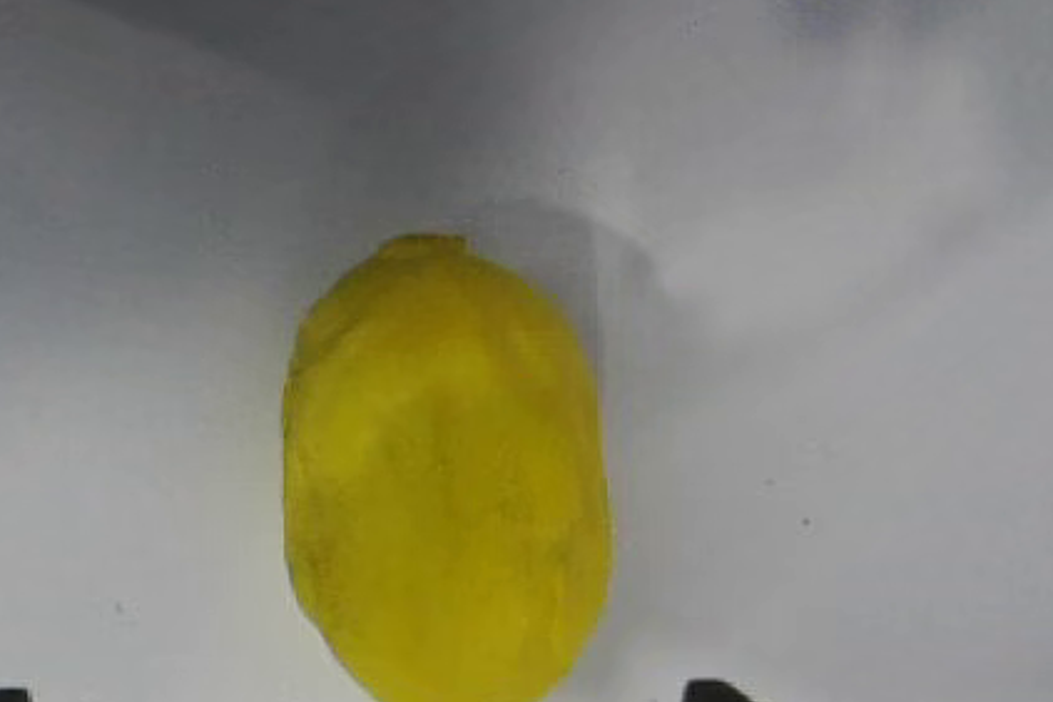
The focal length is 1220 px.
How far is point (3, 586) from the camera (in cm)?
19.9
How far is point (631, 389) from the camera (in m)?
0.205
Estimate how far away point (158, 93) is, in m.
0.204
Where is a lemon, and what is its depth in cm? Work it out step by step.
Location: (449, 521)
Endpoints: (285, 476), (606, 476)
Apparent size = 606 - 285 = 321 px
Real size ≈ 4.6 cm
Depth = focal length * real size / apparent size = 1220 * 4.6 / 321 = 17.5 cm
